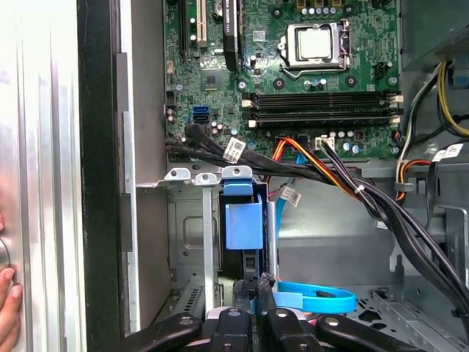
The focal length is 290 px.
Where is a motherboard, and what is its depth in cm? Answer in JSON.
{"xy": [262, 71], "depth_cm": 30.5}
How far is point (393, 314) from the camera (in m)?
0.27
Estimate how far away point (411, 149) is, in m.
0.31
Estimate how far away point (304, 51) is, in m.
0.30
